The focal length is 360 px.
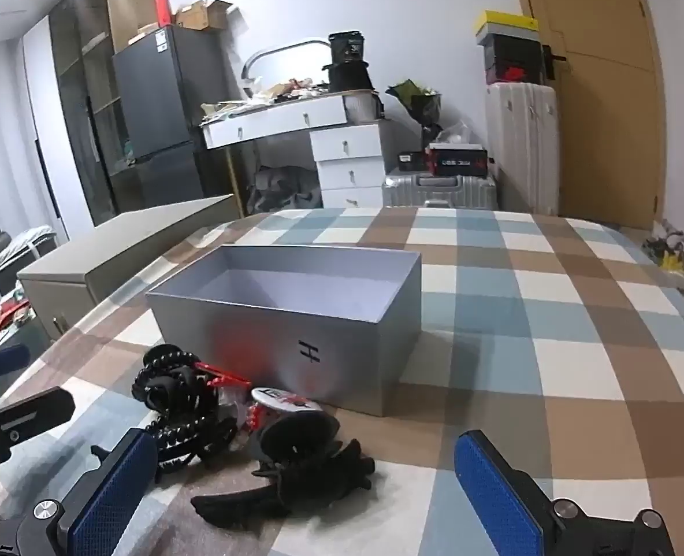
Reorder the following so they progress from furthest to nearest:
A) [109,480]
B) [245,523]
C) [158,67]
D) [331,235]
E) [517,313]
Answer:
[158,67] > [331,235] > [517,313] > [245,523] > [109,480]

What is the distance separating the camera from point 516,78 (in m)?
1.325

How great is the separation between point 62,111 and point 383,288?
3082mm

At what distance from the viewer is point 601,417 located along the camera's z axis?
0.543 ft

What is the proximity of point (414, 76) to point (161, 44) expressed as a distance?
56.25 inches

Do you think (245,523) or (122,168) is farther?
(122,168)

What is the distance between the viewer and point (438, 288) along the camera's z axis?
33.2cm

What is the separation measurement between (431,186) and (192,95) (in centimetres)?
146.2

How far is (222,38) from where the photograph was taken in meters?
1.933

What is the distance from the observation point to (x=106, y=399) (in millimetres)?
226

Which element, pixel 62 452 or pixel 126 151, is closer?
pixel 62 452

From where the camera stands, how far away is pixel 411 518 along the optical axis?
0.134 metres

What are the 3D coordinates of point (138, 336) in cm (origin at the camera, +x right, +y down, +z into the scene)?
(-20.2, 5.3, 31.1)

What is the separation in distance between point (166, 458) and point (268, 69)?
2.239m

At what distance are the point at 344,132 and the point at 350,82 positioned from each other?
0.266 meters

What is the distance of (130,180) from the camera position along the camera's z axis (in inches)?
84.22

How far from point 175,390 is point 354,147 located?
1.614 metres

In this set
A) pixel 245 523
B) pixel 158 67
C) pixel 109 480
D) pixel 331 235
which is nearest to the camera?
pixel 109 480

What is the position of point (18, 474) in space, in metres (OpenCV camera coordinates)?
(-0.236, 0.134, 0.147)

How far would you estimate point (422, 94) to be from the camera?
1.603m

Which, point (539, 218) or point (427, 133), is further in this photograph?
point (427, 133)

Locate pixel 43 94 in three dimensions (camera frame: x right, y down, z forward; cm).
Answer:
(-232.9, -164.8, 185.1)

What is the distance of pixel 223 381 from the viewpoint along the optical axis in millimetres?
191
